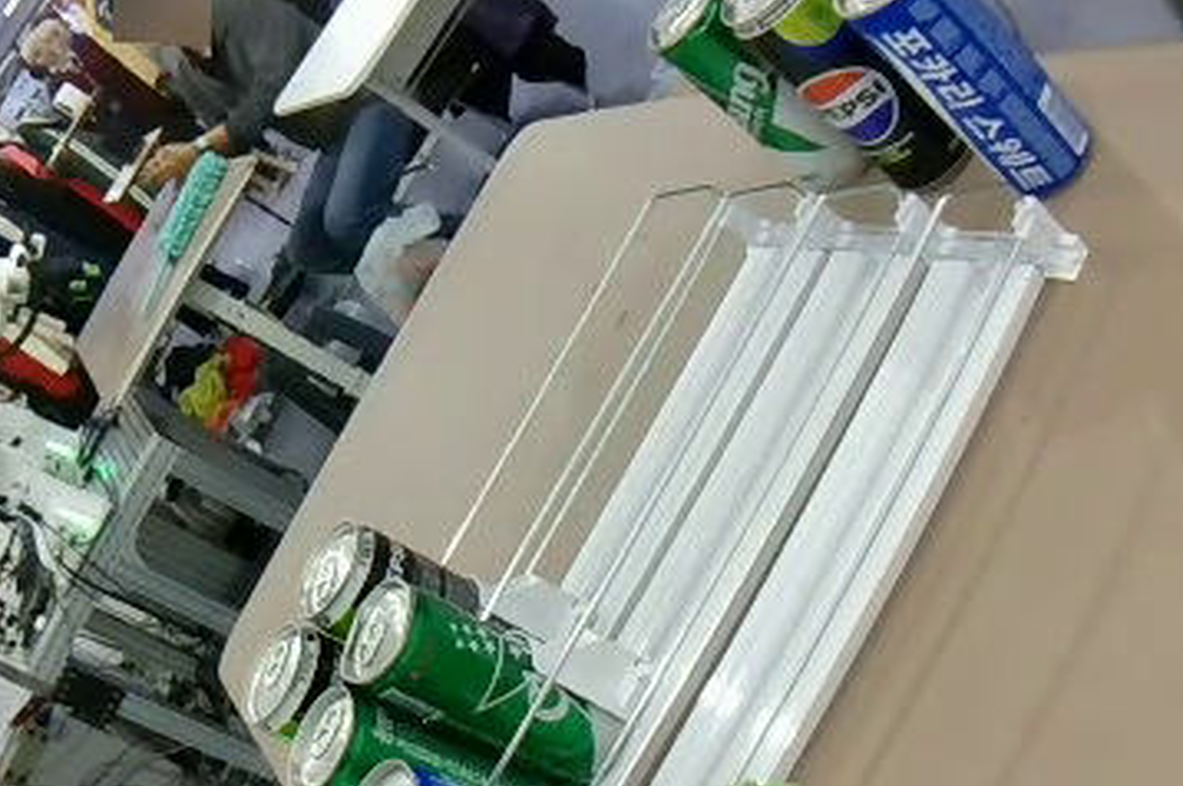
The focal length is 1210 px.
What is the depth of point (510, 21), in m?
3.064
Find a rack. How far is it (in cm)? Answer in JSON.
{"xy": [708, 602], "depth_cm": 56.1}
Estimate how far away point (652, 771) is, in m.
0.539
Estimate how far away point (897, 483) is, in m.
0.490
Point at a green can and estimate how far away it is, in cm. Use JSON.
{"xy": [421, 652], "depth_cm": 50.1}
